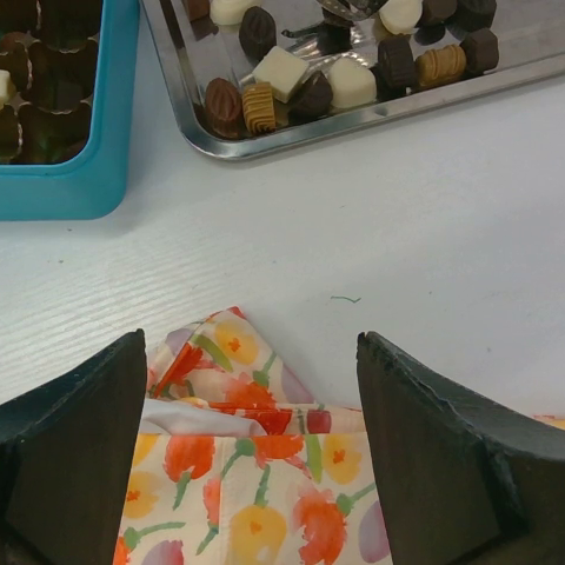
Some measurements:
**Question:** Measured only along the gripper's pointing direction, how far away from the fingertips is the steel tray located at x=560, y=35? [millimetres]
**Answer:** 269

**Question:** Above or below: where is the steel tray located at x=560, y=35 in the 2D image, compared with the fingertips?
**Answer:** above

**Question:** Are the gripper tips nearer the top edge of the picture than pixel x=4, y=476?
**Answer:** yes

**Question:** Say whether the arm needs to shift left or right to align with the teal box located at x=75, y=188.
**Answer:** left

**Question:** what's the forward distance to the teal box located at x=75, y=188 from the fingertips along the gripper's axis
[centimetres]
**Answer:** 13.3

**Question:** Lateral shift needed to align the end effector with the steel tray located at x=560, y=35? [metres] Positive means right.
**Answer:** 0.211

